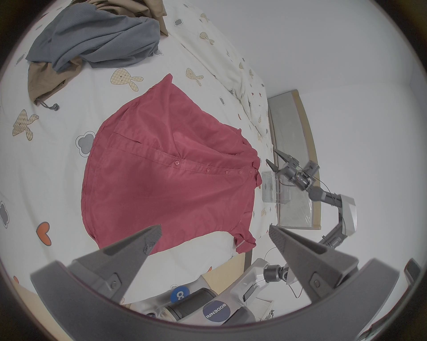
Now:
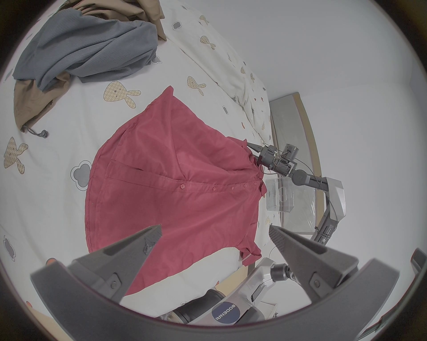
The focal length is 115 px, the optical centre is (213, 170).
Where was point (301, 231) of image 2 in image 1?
[298, 226]
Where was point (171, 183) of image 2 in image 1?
[166, 158]
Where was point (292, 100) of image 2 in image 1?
[290, 97]
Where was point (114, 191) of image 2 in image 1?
[113, 159]
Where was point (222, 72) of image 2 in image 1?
[220, 66]
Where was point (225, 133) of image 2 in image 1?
[220, 120]
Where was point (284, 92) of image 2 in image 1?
[283, 89]
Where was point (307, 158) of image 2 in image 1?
[304, 153]
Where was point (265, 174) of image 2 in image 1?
[262, 165]
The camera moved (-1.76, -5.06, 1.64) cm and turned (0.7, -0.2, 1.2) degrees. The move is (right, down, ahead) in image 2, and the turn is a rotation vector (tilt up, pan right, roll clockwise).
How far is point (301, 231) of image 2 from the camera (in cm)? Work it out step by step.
Same point in image 1: (298, 226)
Lens distortion: too large to triangulate
Depth ≈ 80.4 cm
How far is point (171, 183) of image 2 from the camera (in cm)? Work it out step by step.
Same point in image 1: (166, 158)
Lens distortion: small
Without the rotation = (166, 158) rotated by (-0.7, 0.2, -1.2) degrees = (166, 160)
Disparity in y = 160 − 183 = -23 px
Pixels from centre = 160 − 170 = -10 px
Depth = (focal length × move down − pixels from centre × move ahead) ÷ disparity = (115 × (-5.06) − (-10) × 1.64) ÷ (-23) = (-581.9 − (-16.4)) ÷ (-23) = -565.5 ÷ (-23) = 24.6 cm
